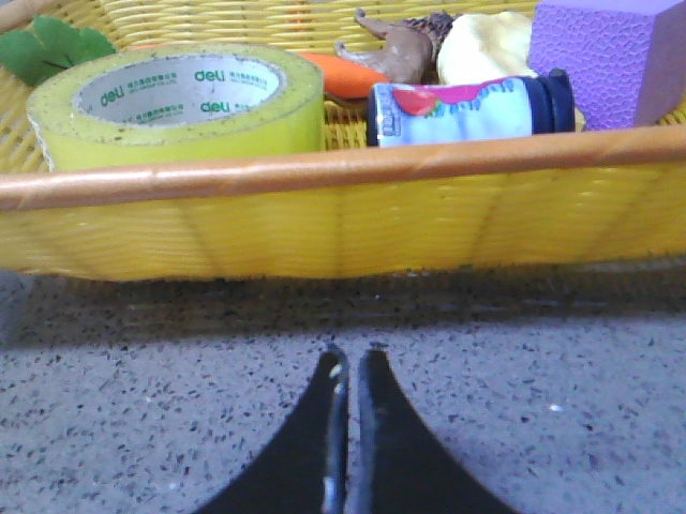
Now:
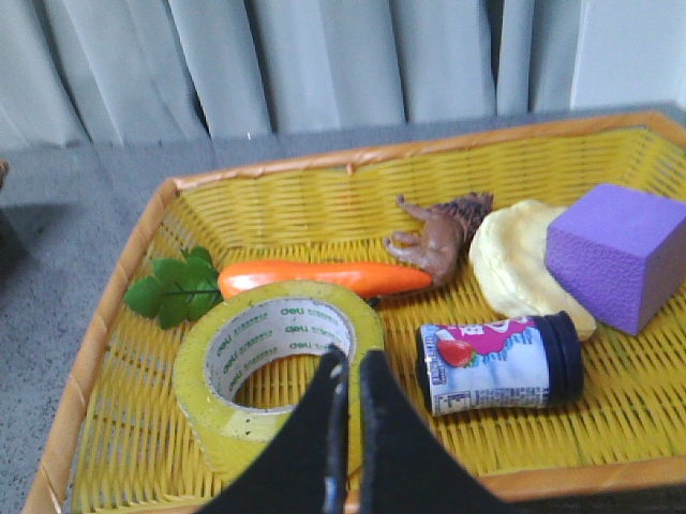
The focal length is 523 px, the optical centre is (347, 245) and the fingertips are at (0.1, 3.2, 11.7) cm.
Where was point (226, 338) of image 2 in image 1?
[116, 89]
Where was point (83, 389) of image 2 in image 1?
out of view
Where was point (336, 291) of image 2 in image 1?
[268, 51]
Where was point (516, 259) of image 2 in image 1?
[494, 53]
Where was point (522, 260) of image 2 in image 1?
[501, 55]
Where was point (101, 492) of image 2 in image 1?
out of view
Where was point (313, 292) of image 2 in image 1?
[238, 51]
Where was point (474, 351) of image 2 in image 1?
[439, 100]
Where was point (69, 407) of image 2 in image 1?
out of view
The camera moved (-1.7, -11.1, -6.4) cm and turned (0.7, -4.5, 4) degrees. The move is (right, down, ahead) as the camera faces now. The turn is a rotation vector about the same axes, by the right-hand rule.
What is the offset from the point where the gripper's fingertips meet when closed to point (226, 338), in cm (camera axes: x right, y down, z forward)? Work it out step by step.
Match in image 1: (116, 89)
Lens distortion: small
With the camera's turn undone = (116, 89) rotated by (-0.7, 4.5, -4) degrees = (155, 115)
Shift in y = 115 - 338 = -223 px
Pixels from centre = 115 - 245 = -130 px
Depth = (focal length * move down - pixels from centre * move ahead) / shift = (523 * (-11.1) - (-130) * (-6.4)) / (-223) = (-5805.3 - 832) / (-223) = -6637.3 / (-223) = 29.8 cm
Right of the camera = (x - centre x) * depth / focal length = (226 - 347) * 29.8 / 523 = -6.9 cm
Down from the camera = (y - centre y) * depth / focal length = (338 - 245) * 29.8 / 523 = 5.3 cm
Offset = (right, down, depth) - fingertips = (-6.9, 5.3, 29.8) - (0.1, 3.2, 11.7) = (-7.0, 2.1, 18.1) cm
Between the fingers? no
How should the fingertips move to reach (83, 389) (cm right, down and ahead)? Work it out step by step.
Match in image 1: out of view, so can't triangulate
Estimated depth ~ 26.6 cm
Right of the camera ~ -13.3 cm
Down from the camera ~ 7.2 cm
Offset = (right, down, depth) - fingertips = (-13.3, 7.2, 26.6) - (0.1, 3.2, 11.7) = (-13.4, 4.0, 14.9) cm
Between the fingers? no
